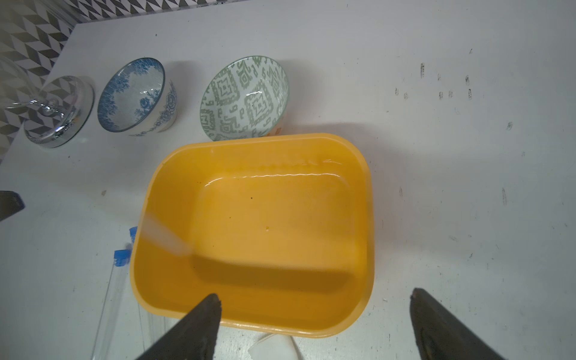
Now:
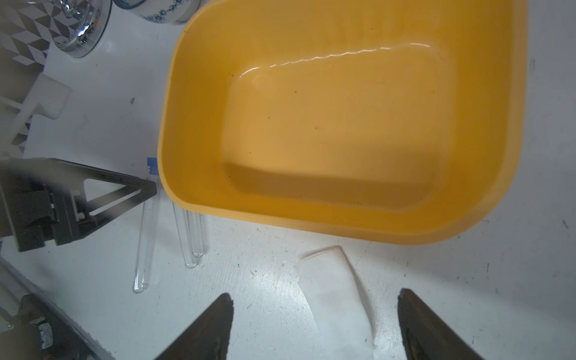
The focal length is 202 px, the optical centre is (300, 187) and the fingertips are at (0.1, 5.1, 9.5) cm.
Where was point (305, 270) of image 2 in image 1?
[258, 351]
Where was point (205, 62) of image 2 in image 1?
[177, 180]
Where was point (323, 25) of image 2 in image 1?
[269, 161]
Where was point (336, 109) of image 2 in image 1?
[282, 214]
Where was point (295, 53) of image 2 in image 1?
[251, 171]
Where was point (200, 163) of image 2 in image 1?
[168, 261]
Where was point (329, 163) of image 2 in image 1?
[277, 256]
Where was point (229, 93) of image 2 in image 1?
[198, 196]
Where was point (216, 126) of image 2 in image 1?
[184, 225]
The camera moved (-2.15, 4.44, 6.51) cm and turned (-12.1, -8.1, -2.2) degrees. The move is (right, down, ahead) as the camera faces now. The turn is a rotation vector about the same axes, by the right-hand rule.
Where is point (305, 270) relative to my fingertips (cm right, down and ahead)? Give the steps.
Match in image 1: (258, 351)
Lens distortion: small
With the camera's turn undone = (258, 351) rotated by (12.1, 8.1, 2.2) degrees = (286, 287)
Disparity in x = 286 - 305 = -19 px
Pixels from centre = 286 - 300 = -14 px
Depth = (focal length * move right - pixels from centre * move ahead) / disparity = (202 * (-2.15) - (-14) * 6.51) / (-19) = (-434.3 - (-91.14)) / (-19) = -343.16 / (-19) = 18.1 cm
Right of the camera ≈ 0.4 cm
Down from the camera ≈ 6.9 cm
Offset = (right, down, depth) - fingertips = (0.4, 6.9, 18.1) - (0.1, 5.1, 9.5) = (0.3, 1.8, 8.6) cm
Between the fingers? no
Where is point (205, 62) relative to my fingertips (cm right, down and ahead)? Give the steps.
Match in image 1: (177, 180)
Lens distortion: small, but non-square pixels can throw off triangulation
Estimated depth ≈ 19.1 cm
Right of the camera ≈ -9.1 cm
Down from the camera ≈ -11.1 cm
Offset = (right, down, depth) - fingertips = (-9.1, -11.1, 19.1) - (0.1, 5.1, 9.5) = (-9.2, -16.2, 9.6) cm
Between the fingers? no
